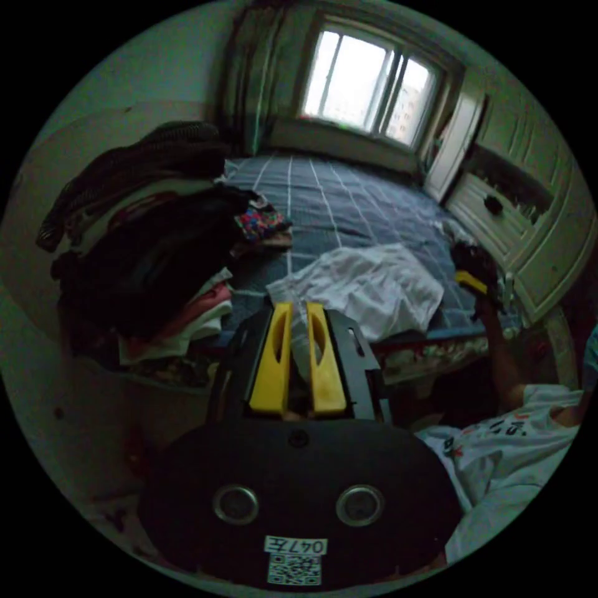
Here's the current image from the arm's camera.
How far does the point at (x=220, y=221) lie from the point of view of this shot? In inches, please. Answer in JSON. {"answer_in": 11.5}
Measure how far the point at (x=192, y=348) and the point at (x=331, y=175) are from each other. In inches, please. Answer in JSON. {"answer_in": 58.5}
What distance separates the point at (x=403, y=211) from the point at (x=186, y=215)? In inches, please. Answer in JSON. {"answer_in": 54.4}
Which object lies further away from the lens, the point at (x=403, y=211) or the point at (x=326, y=166)? Answer in JSON. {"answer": "point at (x=326, y=166)"}
For this image, determine the depth of the point at (x=331, y=175). In inches, please. Answer in JSON. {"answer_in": 46.5}
Length of the straight line joining the point at (x=253, y=238) and the point at (x=326, y=166)? In inches, please. Answer in JSON. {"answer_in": 58.8}
